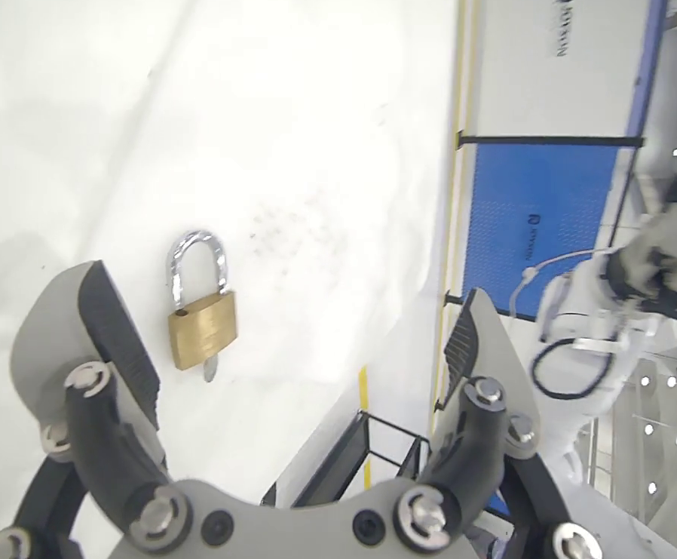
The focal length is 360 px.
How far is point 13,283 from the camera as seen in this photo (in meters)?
0.13

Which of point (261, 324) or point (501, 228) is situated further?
point (501, 228)

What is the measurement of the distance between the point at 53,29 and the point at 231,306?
0.16 metres

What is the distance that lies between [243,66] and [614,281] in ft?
1.26

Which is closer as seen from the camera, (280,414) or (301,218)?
(301,218)

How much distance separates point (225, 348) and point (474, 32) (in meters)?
3.27

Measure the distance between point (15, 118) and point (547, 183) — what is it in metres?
3.44

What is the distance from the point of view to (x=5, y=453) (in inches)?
5.35

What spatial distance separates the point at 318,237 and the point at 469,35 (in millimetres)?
3154

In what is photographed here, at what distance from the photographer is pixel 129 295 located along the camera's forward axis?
0.17 m

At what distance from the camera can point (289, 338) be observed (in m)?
0.31

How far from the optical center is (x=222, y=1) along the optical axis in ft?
0.58

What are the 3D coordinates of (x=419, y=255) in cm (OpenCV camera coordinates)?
(12.9, -3.9, 59.4)

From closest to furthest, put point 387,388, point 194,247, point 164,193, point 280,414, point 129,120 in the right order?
point 129,120, point 164,193, point 194,247, point 280,414, point 387,388

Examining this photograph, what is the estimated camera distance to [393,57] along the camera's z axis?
13.99 inches

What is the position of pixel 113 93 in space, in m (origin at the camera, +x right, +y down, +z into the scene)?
(-0.097, -0.081, 0.144)

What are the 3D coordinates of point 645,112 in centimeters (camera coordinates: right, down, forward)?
(204.4, -110.5, 243.8)

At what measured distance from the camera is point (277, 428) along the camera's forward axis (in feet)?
1.10

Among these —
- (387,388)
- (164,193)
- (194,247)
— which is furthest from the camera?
(387,388)

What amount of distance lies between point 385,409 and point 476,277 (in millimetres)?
1607

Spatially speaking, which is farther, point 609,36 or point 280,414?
point 609,36

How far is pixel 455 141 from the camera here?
10.336 ft

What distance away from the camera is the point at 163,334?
0.641 ft
